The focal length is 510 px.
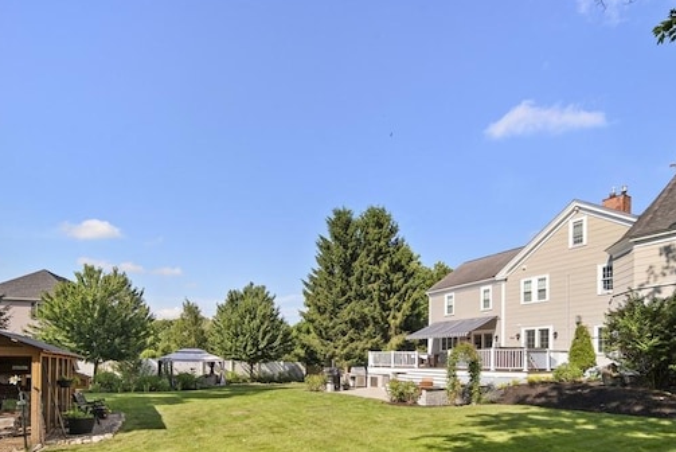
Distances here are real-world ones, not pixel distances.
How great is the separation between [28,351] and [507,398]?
14.1m

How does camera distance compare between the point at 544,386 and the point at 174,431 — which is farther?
the point at 544,386

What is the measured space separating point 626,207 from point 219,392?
75.0 feet

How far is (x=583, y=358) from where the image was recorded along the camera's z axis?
1973 cm

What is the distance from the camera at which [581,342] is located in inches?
793

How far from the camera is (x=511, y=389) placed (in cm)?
1829

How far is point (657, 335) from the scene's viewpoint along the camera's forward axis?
14989 mm

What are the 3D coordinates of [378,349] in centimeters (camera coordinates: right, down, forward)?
(295, 895, 3689)

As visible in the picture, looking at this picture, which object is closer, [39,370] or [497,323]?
[39,370]

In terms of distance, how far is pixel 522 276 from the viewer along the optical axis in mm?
26377

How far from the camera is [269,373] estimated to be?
39418mm

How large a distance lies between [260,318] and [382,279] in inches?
374

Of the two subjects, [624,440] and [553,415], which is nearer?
[624,440]

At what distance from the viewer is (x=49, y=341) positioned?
29.8m

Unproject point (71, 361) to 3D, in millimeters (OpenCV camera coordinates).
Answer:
(-8784, 4491, 17432)

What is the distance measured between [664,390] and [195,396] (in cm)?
1966

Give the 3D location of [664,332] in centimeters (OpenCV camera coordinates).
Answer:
(991, 325, 1493)

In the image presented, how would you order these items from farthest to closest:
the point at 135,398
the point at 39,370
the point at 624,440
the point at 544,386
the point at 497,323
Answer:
the point at 497,323, the point at 135,398, the point at 544,386, the point at 39,370, the point at 624,440

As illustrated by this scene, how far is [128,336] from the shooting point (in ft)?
98.3

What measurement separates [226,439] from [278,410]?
5855 millimetres

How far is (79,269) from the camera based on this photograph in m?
30.9

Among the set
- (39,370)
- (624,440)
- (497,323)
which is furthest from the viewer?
(497,323)

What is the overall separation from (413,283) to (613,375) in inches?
838
